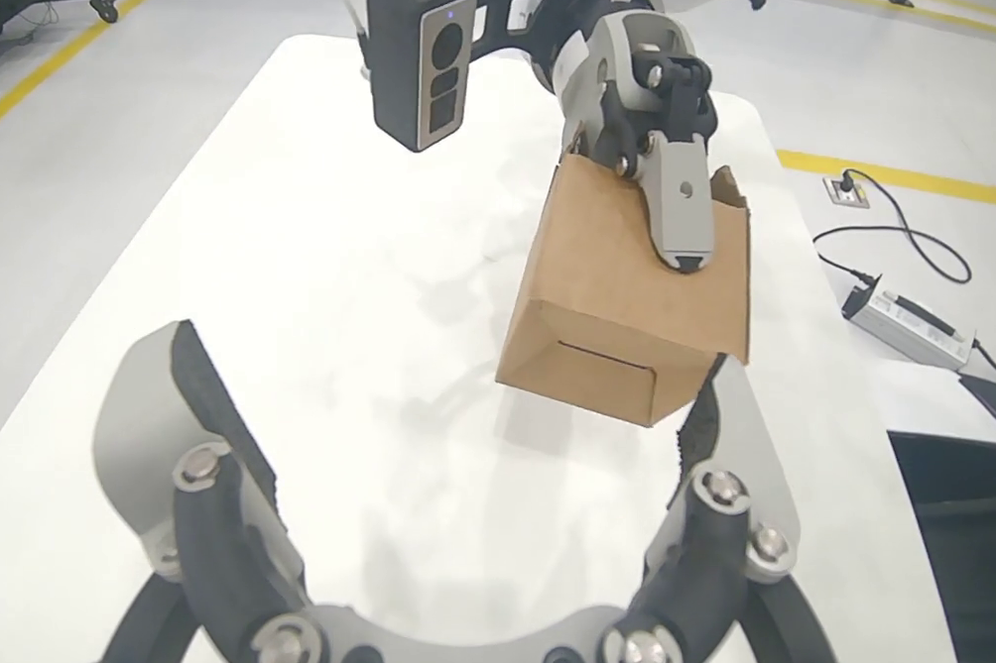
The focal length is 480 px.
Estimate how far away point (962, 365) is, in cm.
101.6
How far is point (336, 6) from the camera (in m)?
2.041
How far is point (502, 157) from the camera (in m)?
0.476
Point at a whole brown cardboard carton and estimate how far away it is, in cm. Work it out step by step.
Position in the image: (615, 333)
Edge pixels: (530, 253), (748, 314)
Size in pixels = sqrt((748 - 530)^2 + (314 - 253)^2) = 226 px
Actual size: about 8.2 cm
Depth = focal length * actual size / size in pixels = 480 * 8.2 / 226 = 17.4 cm
